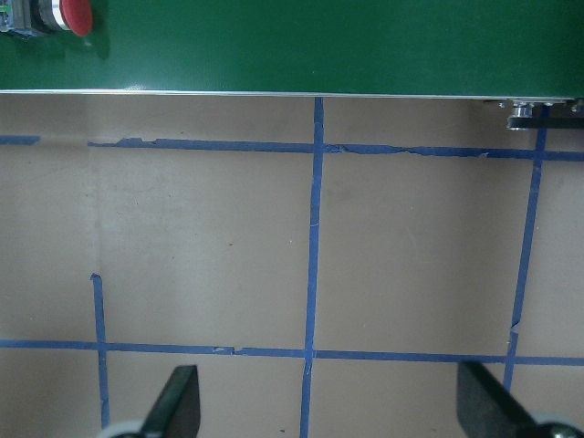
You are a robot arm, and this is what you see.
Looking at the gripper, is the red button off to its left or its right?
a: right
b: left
b

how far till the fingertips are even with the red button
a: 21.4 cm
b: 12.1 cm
a

